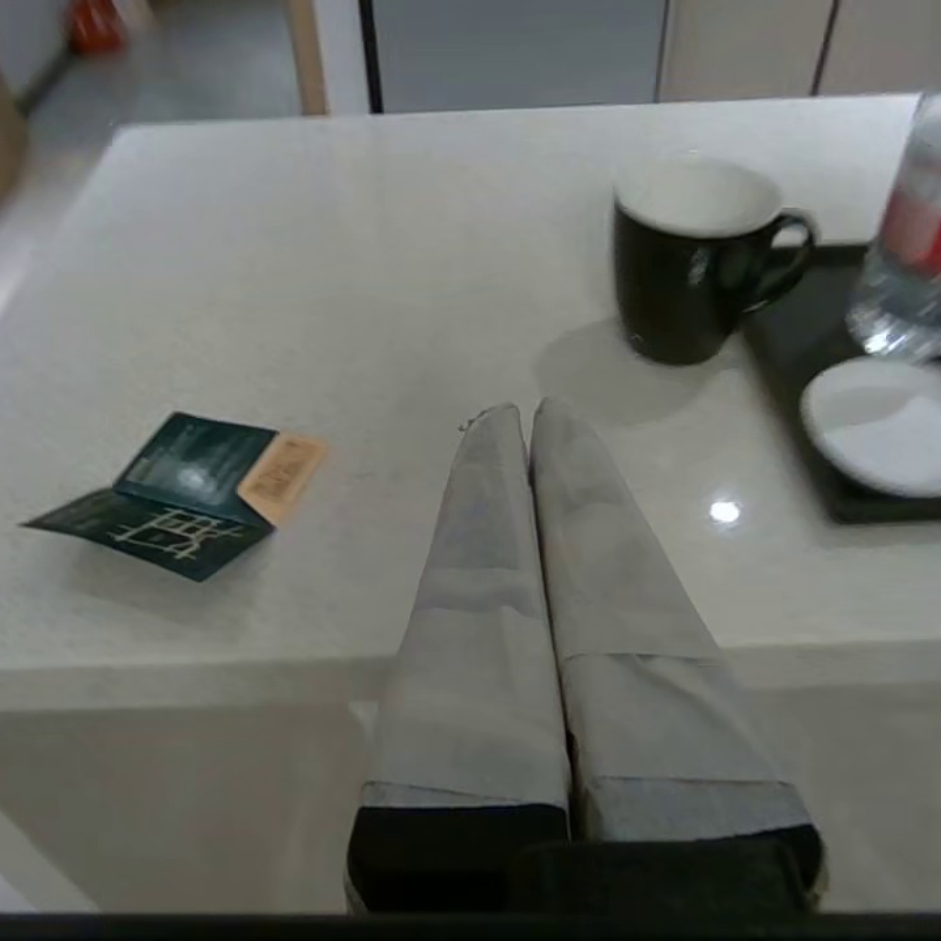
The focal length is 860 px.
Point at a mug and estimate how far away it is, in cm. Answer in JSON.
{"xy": [705, 217], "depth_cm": 48.5}
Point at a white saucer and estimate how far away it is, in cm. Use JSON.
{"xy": [908, 422], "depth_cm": 45.8}
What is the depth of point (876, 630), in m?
0.376
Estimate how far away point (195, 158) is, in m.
0.757
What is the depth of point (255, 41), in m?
3.709
